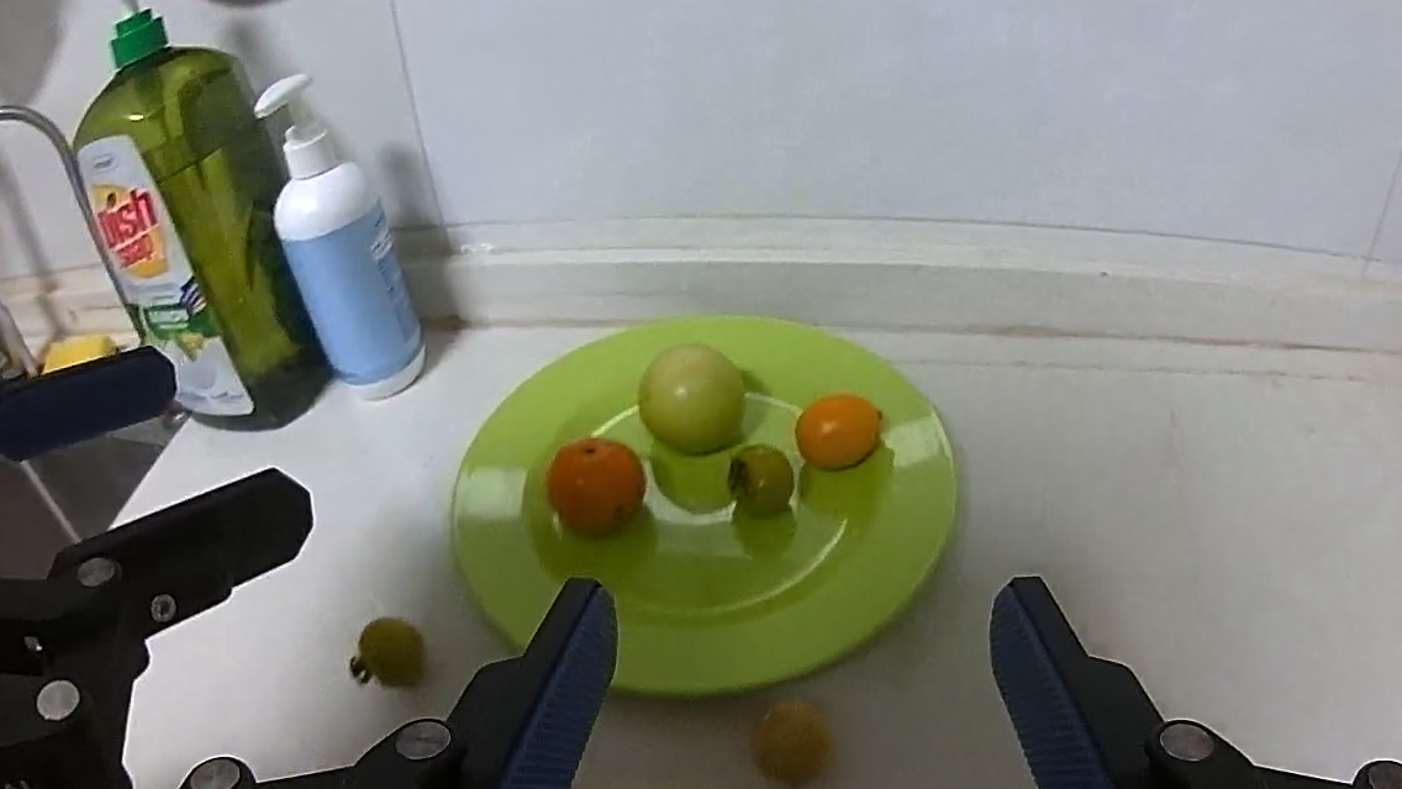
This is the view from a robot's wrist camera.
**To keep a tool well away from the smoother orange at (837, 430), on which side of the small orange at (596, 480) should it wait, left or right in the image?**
left

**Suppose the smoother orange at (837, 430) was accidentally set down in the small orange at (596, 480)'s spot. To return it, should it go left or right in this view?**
right

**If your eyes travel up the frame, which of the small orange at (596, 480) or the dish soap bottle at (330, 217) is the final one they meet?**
the dish soap bottle

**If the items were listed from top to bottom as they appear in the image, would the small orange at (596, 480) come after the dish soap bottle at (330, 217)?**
yes

